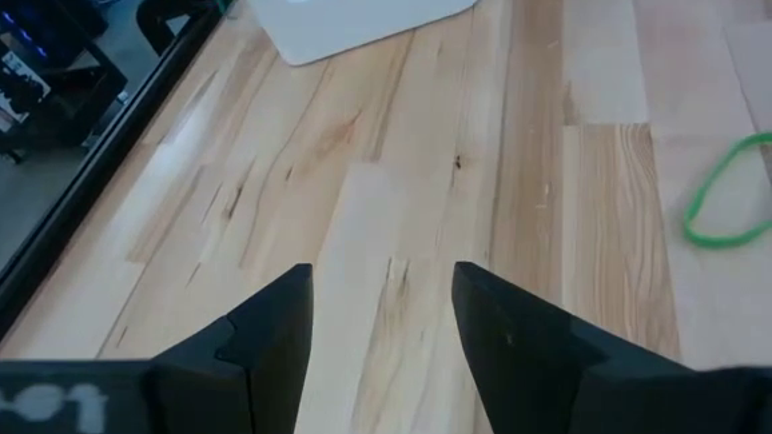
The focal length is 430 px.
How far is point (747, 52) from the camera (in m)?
0.25
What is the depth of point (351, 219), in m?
0.27
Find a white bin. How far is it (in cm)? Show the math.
Pixel: (325, 11)
Edges: (255, 14), (453, 14)
Apparent span = 453 - 255 = 198 px
Physical span ≈ 16.2 cm
Distance = focal length × physical span / apparent span = 430 × 16.2 / 198 = 35.2 cm
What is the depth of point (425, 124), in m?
0.29
